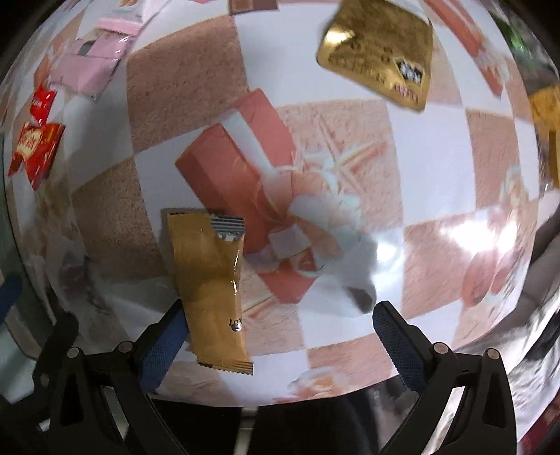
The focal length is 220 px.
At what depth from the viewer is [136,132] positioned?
0.328 ft

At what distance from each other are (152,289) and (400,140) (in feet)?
0.627

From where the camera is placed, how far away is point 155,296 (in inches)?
5.37

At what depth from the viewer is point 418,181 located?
11.1 centimetres

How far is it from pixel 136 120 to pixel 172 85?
3.1cm

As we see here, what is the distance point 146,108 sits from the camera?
95 millimetres

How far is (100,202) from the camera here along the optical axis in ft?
0.364

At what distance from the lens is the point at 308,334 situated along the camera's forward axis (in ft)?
0.479

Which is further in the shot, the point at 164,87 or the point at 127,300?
the point at 127,300

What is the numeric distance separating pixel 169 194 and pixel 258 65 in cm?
9.0

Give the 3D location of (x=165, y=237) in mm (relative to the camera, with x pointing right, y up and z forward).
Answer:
(-73, 1, 122)

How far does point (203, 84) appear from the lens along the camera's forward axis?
0.312 feet

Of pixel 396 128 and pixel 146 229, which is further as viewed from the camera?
pixel 146 229

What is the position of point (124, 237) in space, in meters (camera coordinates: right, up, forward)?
(-0.109, 0.001, 0.121)

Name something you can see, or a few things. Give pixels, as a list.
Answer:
- tan snack bar (210,291)

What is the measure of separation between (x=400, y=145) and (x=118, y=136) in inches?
6.92

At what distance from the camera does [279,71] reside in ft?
0.299
